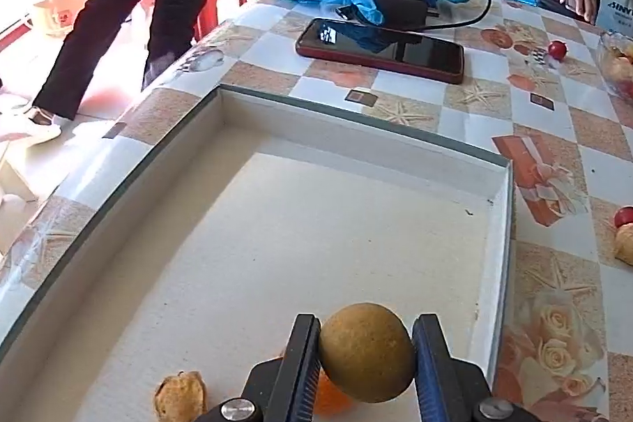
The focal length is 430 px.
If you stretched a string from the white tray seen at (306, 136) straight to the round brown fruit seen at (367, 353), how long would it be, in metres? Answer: Somewhere around 0.211 metres.
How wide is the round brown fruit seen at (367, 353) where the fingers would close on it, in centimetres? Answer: Best guess: 2.3 centimetres.
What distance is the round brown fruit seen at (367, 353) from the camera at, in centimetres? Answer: Around 10.2 centimetres.
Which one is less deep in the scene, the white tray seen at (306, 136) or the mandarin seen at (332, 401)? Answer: The mandarin, I think.
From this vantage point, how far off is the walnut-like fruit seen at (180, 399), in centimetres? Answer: Somewhere near 14.9 centimetres.
